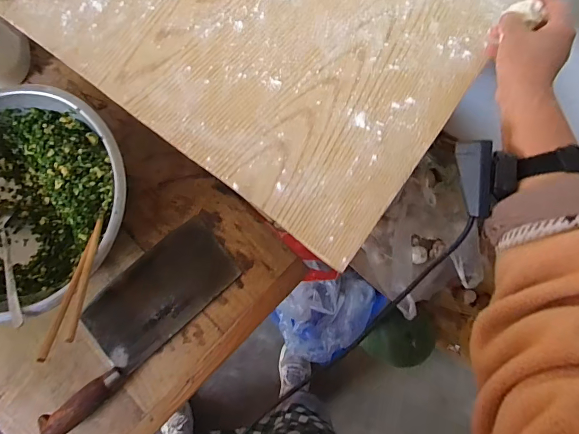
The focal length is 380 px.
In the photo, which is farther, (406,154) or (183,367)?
(183,367)

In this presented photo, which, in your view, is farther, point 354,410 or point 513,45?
point 354,410

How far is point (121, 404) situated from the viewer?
1.601ft

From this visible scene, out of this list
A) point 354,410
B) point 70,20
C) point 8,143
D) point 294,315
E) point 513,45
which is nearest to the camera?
point 513,45

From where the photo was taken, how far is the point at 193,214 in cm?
51.1

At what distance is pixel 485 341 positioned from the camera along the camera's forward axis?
309 mm

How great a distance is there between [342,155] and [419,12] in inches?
8.50

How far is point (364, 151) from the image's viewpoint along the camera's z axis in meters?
0.427

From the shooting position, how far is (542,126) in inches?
13.61

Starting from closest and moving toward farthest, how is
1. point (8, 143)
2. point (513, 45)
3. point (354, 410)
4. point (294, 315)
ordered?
point (513, 45) → point (8, 143) → point (294, 315) → point (354, 410)

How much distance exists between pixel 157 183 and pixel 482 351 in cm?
40.9

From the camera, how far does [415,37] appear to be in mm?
461

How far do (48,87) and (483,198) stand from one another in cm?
49.0

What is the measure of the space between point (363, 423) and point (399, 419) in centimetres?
10.6

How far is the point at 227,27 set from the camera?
45.1 centimetres

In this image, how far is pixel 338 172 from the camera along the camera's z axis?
1.381ft

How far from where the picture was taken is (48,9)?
44.4cm

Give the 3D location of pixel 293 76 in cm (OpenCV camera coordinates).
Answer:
(0.4, -16.7, 44.3)

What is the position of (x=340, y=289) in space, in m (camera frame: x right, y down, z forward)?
(0.130, 0.185, 1.043)

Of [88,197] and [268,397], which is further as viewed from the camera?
[268,397]

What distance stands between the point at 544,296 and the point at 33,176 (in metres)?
0.575

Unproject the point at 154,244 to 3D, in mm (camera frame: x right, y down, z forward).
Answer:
(-181, 35, 507)

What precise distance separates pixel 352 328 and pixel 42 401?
654 millimetres
